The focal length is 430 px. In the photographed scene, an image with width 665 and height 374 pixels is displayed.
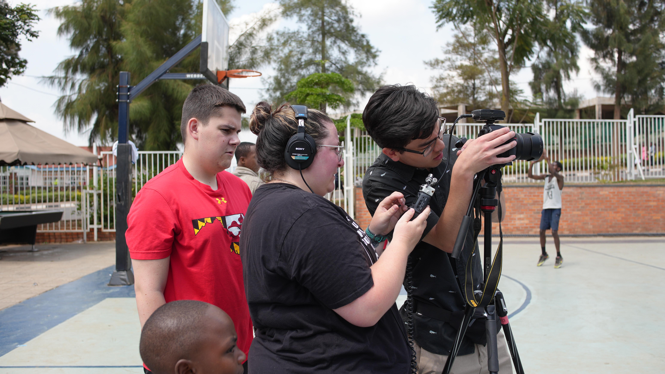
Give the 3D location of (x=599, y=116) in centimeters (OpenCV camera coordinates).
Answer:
(1671, -444, 2688)

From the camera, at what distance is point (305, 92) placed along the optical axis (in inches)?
586

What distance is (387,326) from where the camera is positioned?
1.26 metres

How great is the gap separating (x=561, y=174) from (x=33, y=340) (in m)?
8.92

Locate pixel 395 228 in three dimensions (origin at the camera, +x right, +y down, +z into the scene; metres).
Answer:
(0.19, 0.12, 1.28)

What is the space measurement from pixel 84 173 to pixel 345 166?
20.8 ft

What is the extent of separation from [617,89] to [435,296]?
93.6 ft

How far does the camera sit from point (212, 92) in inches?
75.9

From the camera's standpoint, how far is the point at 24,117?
358 inches

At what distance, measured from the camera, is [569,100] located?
91.0 feet

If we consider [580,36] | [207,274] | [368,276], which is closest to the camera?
[368,276]

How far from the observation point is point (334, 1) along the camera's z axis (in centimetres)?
2231

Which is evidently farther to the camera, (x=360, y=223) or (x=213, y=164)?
(x=360, y=223)

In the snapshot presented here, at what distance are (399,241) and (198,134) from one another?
1.10m

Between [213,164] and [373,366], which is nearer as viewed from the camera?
[373,366]

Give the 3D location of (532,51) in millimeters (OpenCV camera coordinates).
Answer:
(7879, -5331, 16938)

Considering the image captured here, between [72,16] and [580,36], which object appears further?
[580,36]

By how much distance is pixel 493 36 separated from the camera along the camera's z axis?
17.5 metres

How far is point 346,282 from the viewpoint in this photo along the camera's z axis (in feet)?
3.56

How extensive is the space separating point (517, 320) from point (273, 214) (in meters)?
4.04

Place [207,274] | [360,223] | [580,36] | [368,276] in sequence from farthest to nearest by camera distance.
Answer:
1. [580,36]
2. [360,223]
3. [207,274]
4. [368,276]

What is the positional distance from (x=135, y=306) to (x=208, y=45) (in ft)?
11.8

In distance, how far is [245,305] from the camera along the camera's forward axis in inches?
73.7
